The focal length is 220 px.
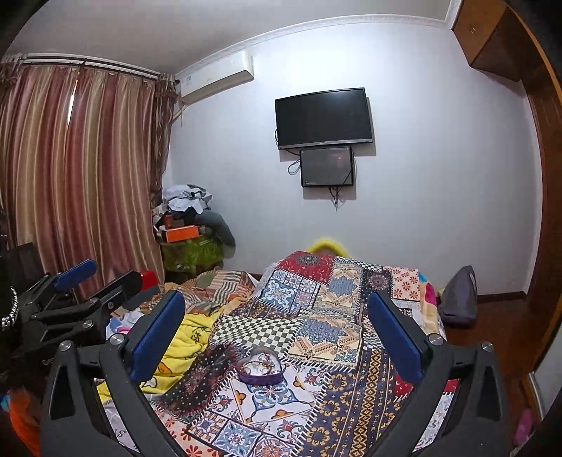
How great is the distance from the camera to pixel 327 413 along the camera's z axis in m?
0.29

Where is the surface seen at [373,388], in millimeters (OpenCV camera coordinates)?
(208, 326, 330)

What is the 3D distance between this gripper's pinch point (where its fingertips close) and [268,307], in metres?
0.69

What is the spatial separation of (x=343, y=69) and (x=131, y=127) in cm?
201.6

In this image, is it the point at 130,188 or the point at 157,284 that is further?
the point at 130,188

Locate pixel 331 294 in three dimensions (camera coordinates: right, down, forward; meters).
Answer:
(0.232, 0.253, 0.837)

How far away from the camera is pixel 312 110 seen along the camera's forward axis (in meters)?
1.44

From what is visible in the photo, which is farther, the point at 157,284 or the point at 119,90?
the point at 119,90

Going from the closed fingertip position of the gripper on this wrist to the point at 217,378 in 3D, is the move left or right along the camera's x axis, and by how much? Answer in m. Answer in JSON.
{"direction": "left", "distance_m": 0.133}

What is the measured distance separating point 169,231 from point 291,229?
1.01m

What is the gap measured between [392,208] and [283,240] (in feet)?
3.07

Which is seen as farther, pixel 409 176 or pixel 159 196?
pixel 159 196

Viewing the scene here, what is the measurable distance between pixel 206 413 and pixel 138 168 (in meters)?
2.11

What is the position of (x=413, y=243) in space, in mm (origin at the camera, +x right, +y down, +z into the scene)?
(1061, 80, 1401)

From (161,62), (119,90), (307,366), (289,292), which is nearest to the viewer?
(307,366)

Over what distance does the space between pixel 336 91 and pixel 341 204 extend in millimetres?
886

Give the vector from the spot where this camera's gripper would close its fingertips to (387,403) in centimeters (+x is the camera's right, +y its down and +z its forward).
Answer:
(21.3, 28.5, 14.1)

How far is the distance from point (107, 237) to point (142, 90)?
5.289 ft

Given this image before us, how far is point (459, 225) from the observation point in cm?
120.2

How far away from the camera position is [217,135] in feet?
6.24

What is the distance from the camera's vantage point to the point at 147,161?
1862mm

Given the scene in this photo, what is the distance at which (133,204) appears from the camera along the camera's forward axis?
1706mm

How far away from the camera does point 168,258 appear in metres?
1.84

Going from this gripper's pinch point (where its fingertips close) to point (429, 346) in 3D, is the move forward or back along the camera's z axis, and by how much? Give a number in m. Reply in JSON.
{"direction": "back", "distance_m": 0.061}

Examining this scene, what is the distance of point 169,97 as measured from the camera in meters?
1.92

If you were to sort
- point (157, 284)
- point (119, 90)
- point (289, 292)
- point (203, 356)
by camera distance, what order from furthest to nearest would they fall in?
point (119, 90) → point (157, 284) → point (289, 292) → point (203, 356)

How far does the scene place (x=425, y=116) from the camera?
3.757 feet
